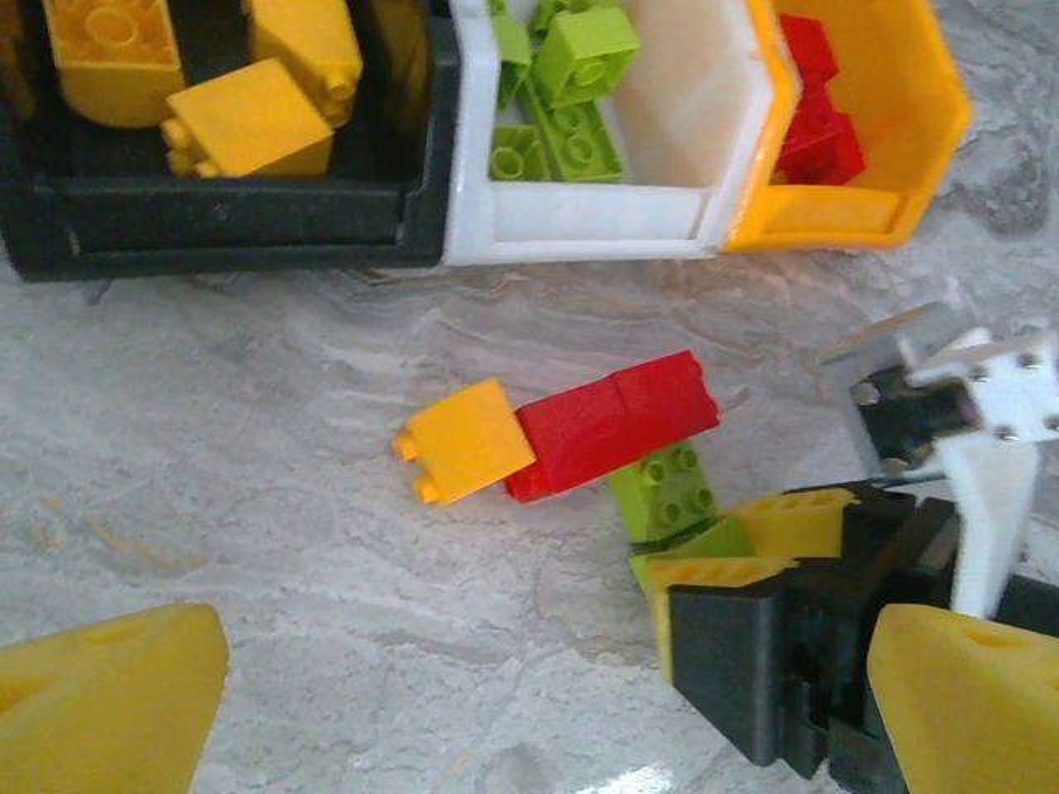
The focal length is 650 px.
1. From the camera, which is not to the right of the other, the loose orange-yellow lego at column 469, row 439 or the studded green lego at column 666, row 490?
the loose orange-yellow lego
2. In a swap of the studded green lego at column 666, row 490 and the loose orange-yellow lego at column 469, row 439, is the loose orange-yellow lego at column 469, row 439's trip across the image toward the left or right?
right
